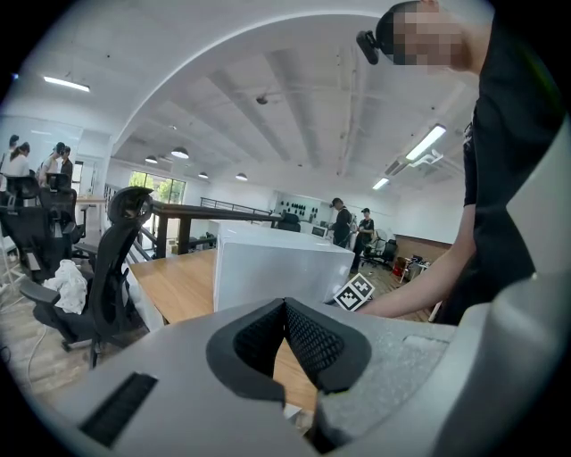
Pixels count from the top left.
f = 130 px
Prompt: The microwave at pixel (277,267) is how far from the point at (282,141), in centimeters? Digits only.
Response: 510

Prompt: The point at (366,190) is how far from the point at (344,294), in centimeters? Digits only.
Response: 570

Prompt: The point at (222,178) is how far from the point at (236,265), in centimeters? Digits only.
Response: 690

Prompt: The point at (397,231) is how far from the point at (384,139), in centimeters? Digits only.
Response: 330

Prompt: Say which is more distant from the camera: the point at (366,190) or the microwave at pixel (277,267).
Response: point at (366,190)

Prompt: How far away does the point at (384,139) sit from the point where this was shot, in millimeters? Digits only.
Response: 2551

